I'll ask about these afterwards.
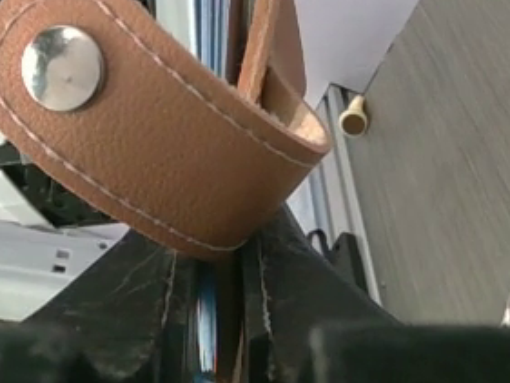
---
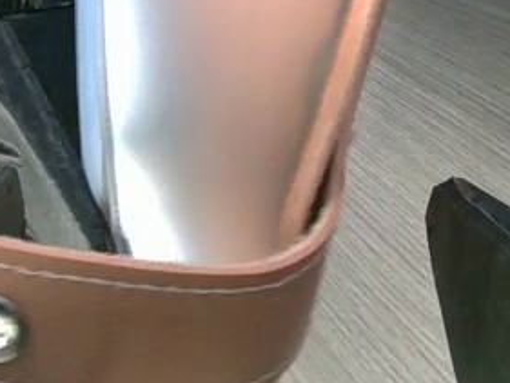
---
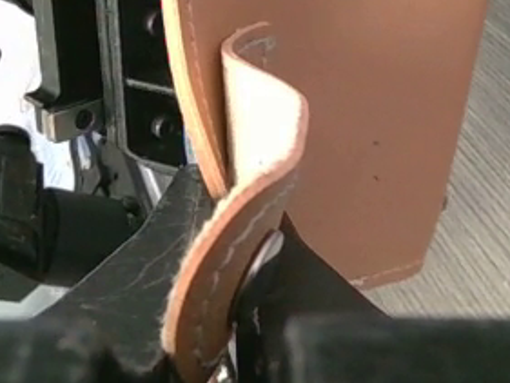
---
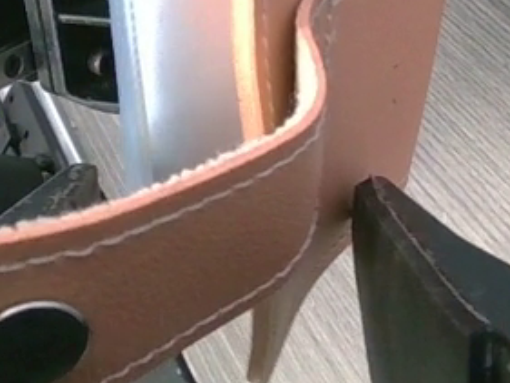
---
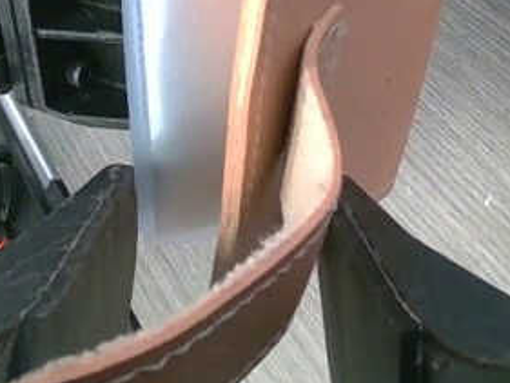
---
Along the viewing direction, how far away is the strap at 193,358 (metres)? roughly 0.08 metres
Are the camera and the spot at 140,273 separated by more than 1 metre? no
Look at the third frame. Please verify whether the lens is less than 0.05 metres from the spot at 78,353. yes
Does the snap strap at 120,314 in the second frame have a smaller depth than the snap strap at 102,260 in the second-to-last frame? no
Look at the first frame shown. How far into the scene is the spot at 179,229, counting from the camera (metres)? roughly 0.09 metres
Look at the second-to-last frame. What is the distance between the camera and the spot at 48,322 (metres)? roughly 0.07 metres
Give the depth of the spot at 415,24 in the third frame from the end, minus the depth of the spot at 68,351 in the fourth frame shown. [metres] 0.07 metres
